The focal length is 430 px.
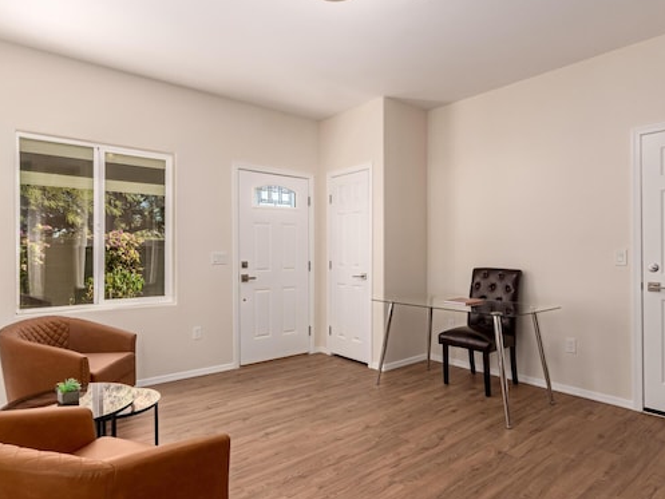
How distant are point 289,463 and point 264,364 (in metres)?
2.14

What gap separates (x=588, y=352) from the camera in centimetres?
365

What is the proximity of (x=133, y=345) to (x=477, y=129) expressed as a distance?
375cm

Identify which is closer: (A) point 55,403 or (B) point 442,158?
(A) point 55,403

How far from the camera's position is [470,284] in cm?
444

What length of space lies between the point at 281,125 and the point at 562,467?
13.0ft

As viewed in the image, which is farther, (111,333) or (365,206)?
(365,206)

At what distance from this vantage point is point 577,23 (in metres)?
3.00

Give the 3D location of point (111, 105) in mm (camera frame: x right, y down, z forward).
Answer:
(-1929, -1264, 3659)

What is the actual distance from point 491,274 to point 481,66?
73.9 inches

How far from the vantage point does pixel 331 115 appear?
16.3ft

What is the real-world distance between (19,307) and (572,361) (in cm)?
448

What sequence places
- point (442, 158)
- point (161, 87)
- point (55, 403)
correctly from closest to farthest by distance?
point (55, 403), point (161, 87), point (442, 158)

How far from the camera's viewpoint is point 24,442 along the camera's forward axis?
1.57 m

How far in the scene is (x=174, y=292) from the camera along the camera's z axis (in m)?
4.06

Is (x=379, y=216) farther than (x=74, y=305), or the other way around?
(x=379, y=216)

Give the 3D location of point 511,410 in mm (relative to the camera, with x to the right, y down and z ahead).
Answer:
(1346, 1204, 3355)

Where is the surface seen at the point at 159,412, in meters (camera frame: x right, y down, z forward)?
(-1.29, 1.21, 3.21)

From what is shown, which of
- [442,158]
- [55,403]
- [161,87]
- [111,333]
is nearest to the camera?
[55,403]

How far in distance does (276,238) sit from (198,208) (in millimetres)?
964

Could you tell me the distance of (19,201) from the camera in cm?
324

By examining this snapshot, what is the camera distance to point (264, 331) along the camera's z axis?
4.70 meters

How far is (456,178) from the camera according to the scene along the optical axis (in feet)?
15.0
